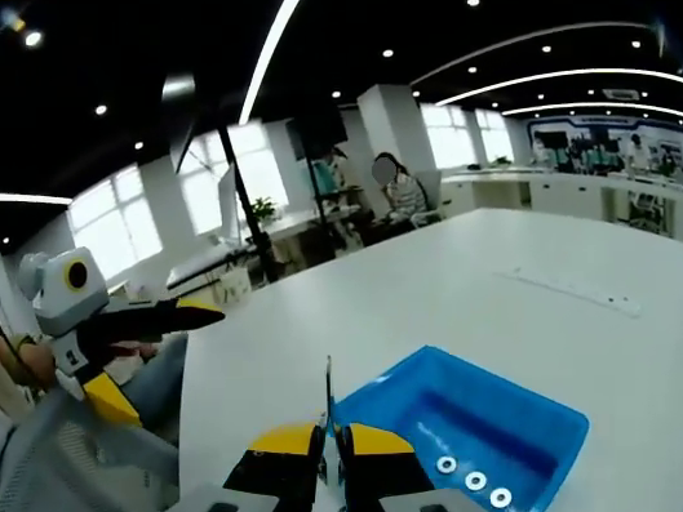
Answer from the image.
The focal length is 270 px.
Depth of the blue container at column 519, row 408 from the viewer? 14.4 cm
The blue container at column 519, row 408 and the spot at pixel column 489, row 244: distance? 54.2 cm
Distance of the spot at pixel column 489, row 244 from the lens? 61.0 cm
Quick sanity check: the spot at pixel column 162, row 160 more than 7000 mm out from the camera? no
